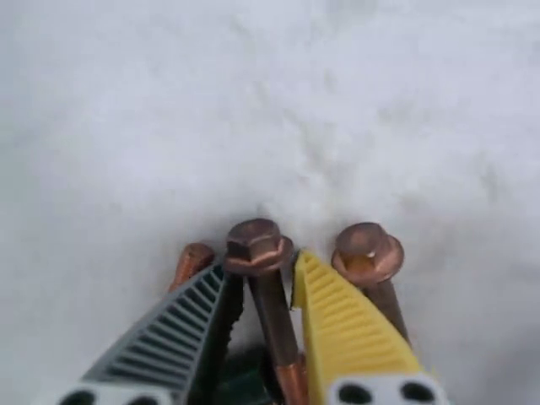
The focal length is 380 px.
### What's the 3D distance the spot at (24, 180) to the white table @ (254, 101), in cm? Digits only.
7.4

### What's the camera depth reading for the white table @ (254, 101), in cm? Digits only.
10.4

### Judging by depth only, is the spot at (409, 318) nearer to the viewer than the spot at (388, 326)? (Y/N)
N.

### closest to cam between the spot at (411, 248) and the spot at (466, 34)?
spot at (466, 34)

### Camera-to-spot at (24, 180) range, in cm? Digits only.
11.6

